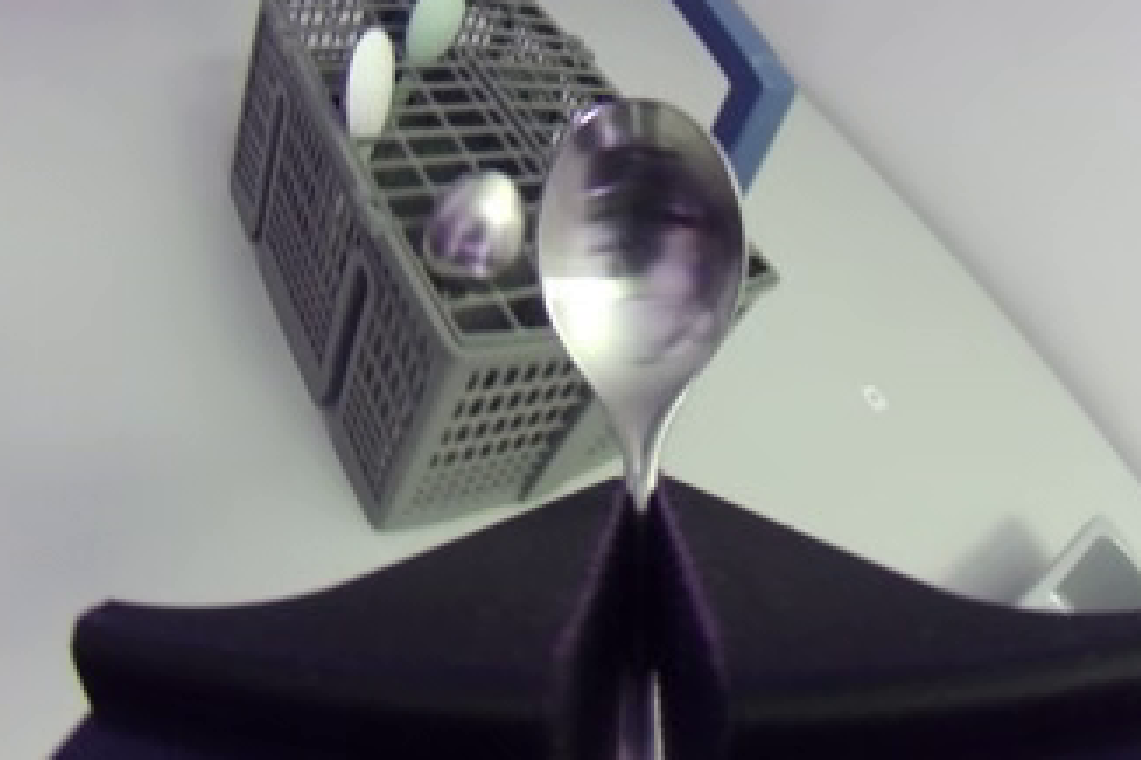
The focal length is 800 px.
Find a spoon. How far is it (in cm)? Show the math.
Pixel: (638, 271)
Endpoints: (547, 304), (736, 304)
Apparent span = 736 - 547 = 189 px
True span ≈ 2.6 cm
Distance = focal length × true span / apparent span = 800 × 2.6 / 189 = 11.0 cm
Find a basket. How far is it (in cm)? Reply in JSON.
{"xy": [439, 253], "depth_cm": 22.5}
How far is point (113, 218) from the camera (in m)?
0.32
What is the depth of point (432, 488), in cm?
27.2
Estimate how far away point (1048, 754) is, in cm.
3.7
